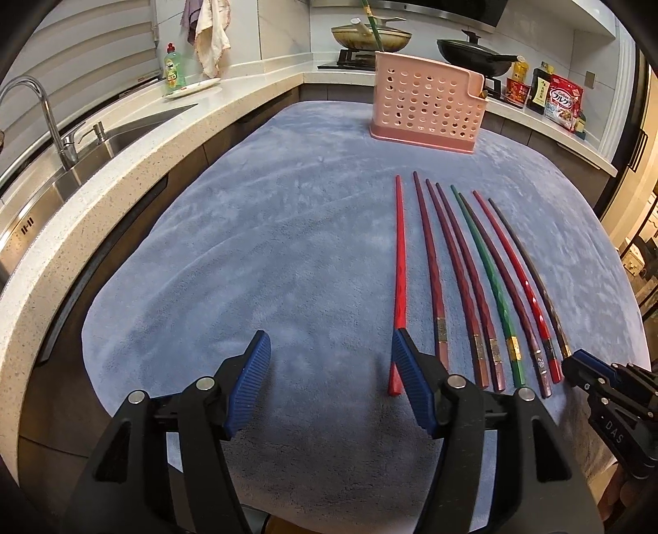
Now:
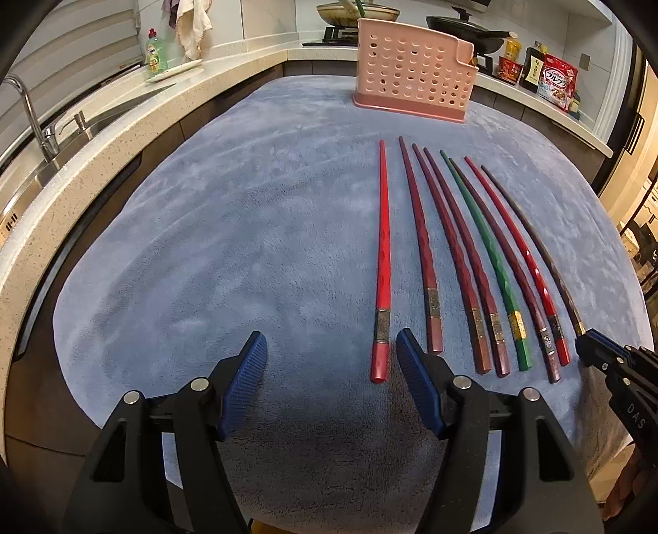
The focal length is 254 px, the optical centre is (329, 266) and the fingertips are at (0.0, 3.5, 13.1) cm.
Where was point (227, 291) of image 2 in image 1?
[264, 317]
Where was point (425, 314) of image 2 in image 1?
[434, 339]
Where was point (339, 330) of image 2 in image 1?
[363, 352]
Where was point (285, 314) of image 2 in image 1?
[316, 338]
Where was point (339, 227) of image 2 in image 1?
[362, 262]
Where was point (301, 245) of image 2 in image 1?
[329, 278]
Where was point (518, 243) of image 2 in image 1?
[518, 274]
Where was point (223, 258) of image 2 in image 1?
[259, 287]
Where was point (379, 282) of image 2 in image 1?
[396, 310]
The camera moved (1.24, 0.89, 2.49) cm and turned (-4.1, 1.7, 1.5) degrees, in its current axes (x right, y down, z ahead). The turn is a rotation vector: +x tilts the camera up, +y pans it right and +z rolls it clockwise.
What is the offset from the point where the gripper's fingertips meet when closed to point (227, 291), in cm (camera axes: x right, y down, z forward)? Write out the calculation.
Same point in image 1: (264, 317)
Lens distortion: too large to triangulate
Estimated depth ≈ 14.3 cm
Right of the camera ≈ -6.1 cm
Down from the camera ≈ 1.5 cm
From the fingertips = (right, down, depth) - fingertips = (-6.1, 1.5, 14.3) - (0.0, 3.5, 13.1) = (-6.1, -2.0, 1.2) cm
Between the fingers? no
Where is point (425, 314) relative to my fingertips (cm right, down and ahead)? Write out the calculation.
Same point in image 1: (434, 339)
Lens distortion: small
Corrected for the turn = (434, 339) rotated by (4.1, -1.7, -1.5) degrees = (425, 316)
Shift in y = 316 - 314 = 2 px, too small to triangulate
Estimated depth ≈ 13.8 cm
Right of the camera ≈ 5.6 cm
Down from the camera ≈ 2.7 cm
From the fingertips = (right, down, depth) - fingertips = (5.6, 2.7, 13.8) - (0.0, 3.5, 13.1) = (5.6, -0.8, 0.7) cm
Between the fingers? no
